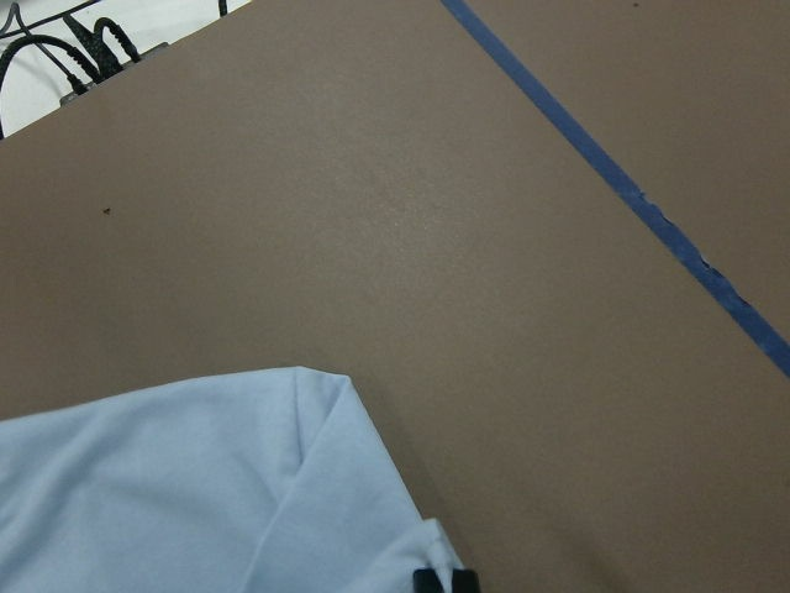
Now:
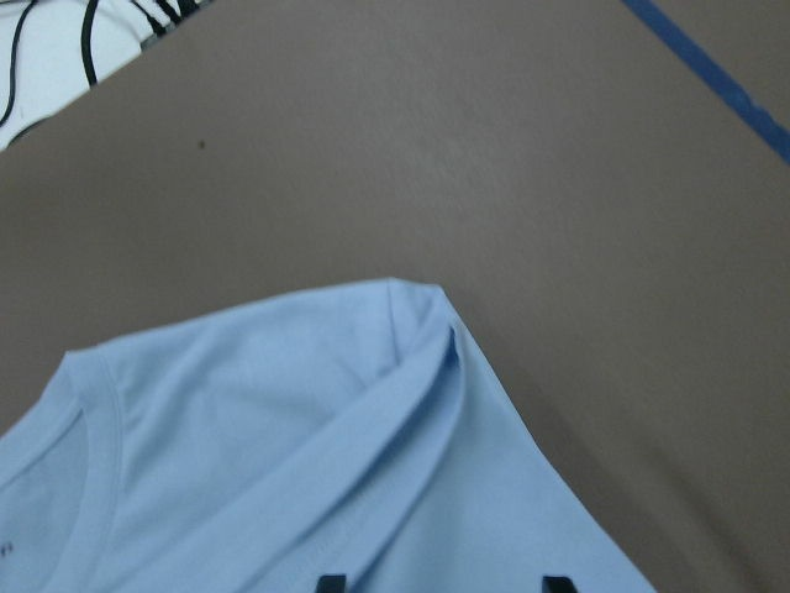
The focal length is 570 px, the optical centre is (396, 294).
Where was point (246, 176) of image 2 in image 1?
[151, 250]
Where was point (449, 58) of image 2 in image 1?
[367, 141]
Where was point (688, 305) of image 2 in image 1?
[594, 401]
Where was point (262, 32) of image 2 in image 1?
[178, 103]
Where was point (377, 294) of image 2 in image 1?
[282, 382]
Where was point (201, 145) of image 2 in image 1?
[106, 215]
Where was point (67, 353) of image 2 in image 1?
out of view
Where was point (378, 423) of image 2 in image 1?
[275, 525]
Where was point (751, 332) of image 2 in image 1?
[654, 430]
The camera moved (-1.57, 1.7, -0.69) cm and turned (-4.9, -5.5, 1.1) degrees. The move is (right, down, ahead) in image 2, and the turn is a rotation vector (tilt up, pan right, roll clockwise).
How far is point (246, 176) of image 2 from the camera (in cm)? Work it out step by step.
In image 1: (151, 250)
Lens distortion: small
Without the rotation = (151, 250) rotated by (4.9, 5.5, -1.1) degrees = (210, 207)
Parallax in x = 210 - 246 = -36 px
Pixels from centre = 210 - 396 = -186 px
Depth = (focal length * move right - pixels from centre * move ahead) / parallax = (570 * (-1.57) - (-186) * (-0.69)) / (-36) = (-894.9 - 128.34) / (-36) = -1023.24 / (-36) = 28.4 cm
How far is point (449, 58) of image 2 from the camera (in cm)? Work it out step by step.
In image 1: (367, 141)
Lens distortion: small
Without the rotation = (367, 141) rotated by (4.9, 5.5, -1.1) degrees = (418, 88)
Parallax in x = 418 - 449 = -31 px
Pixels from centre = 418 - 396 = 22 px
Depth = (focal length * move right - pixels from centre * move ahead) / parallax = (570 * (-1.57) - 22 * (-0.69)) / (-31) = (-894.9 - (-15.18)) / (-31) = -879.72 / (-31) = 28.4 cm
